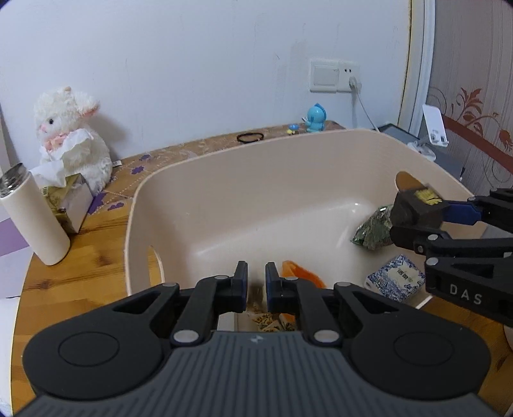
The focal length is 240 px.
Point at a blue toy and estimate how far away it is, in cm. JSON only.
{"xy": [316, 119], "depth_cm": 52.9}
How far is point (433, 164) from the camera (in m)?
0.212
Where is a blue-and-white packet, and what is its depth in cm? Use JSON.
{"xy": [394, 279], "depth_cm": 21.0}
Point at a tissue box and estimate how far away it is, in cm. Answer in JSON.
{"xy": [69, 199], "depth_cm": 30.1}
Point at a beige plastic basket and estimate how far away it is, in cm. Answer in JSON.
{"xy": [205, 180], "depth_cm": 23.8}
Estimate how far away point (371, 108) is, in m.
0.663
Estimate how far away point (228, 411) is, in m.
0.034
